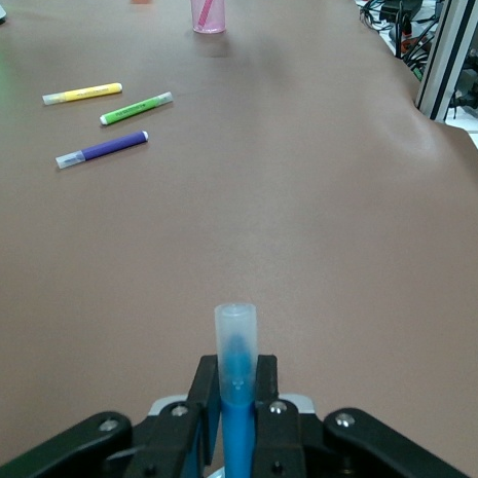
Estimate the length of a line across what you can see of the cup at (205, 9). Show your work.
Actual size ≈ 7.7 cm
Opposite edges: (191, 9), (224, 9)
Size in pixels = 224 - 191 = 33 px
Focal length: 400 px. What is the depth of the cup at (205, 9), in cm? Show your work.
Distance = focal length · actual size / size in pixels = 400 · 7.7 / 33 = 93.3 cm
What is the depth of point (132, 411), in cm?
30.8
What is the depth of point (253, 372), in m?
0.149
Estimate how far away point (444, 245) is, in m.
0.447
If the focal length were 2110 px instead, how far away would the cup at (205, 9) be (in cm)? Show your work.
Distance = focal length · actual size / size in pixels = 2110 · 7.7 / 33 = 492.3 cm
